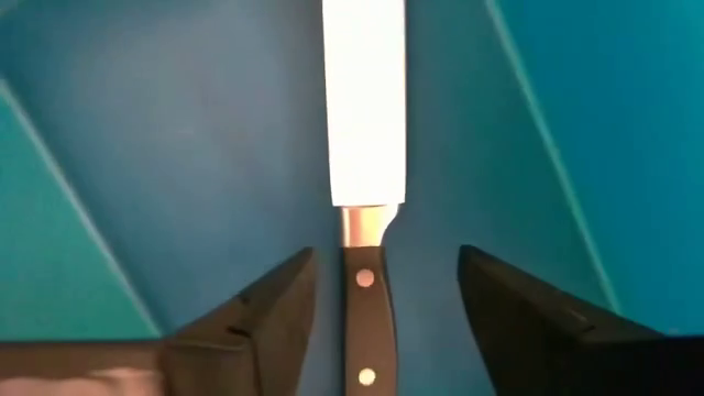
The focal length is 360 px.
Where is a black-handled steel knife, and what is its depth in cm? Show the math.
Position in the image: (363, 22)
Edge pixels: (333, 198), (404, 197)
Apparent size = √((404 − 333)² + (198 − 197)²) = 71 px
Physical size ≈ 2.3 cm
Depth = focal length × physical size / apparent size = 360 × 2.3 / 71 = 11.7 cm
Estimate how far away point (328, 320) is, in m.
0.13
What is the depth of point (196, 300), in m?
0.13
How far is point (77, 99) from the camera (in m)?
0.12
